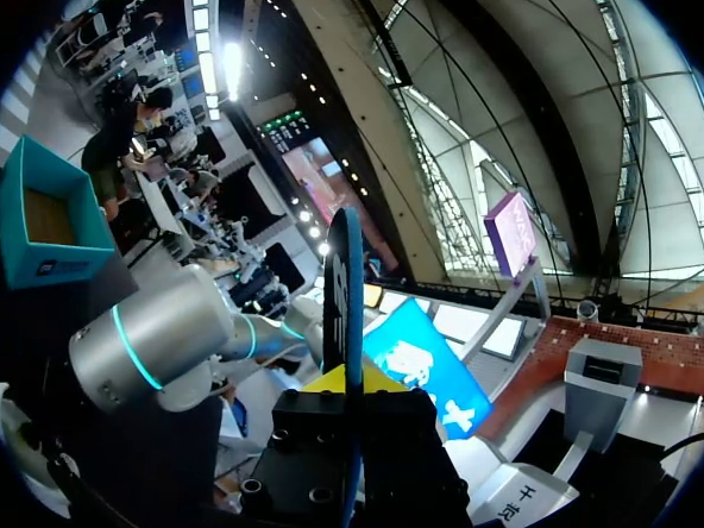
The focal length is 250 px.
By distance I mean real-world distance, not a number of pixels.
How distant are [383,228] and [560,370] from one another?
537.8cm

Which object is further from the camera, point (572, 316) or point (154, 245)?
point (572, 316)

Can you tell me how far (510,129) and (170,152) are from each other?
580.8 cm

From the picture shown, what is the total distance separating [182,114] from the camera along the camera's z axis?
3.890 m

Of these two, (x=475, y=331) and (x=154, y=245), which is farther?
(x=475, y=331)

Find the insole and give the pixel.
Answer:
(344, 300)

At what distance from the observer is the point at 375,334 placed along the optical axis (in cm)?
135.5

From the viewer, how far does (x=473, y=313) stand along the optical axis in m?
3.230

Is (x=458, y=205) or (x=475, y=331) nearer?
(x=475, y=331)

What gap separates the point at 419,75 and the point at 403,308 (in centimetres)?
467.0

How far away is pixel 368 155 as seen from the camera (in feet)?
18.387

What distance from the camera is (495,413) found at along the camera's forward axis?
1.738 metres

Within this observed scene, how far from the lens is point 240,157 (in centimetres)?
542.2

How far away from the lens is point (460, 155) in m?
4.347

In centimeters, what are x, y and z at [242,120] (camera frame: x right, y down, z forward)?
(-284.6, -369.4, 527.7)

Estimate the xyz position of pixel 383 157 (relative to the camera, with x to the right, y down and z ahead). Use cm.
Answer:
(72.8, -250.3, 551.4)

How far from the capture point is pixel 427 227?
19.958 feet

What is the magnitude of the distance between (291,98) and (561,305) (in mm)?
7572
